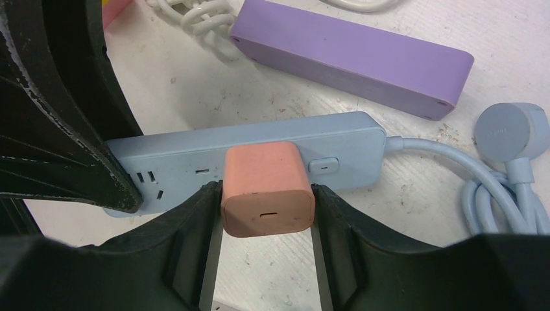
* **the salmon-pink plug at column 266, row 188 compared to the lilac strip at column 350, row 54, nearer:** the salmon-pink plug
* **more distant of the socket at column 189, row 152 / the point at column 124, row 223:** the point at column 124, row 223
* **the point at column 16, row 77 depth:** 0.104 m
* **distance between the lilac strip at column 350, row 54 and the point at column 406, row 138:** 0.071 m
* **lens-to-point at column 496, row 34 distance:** 0.195 m
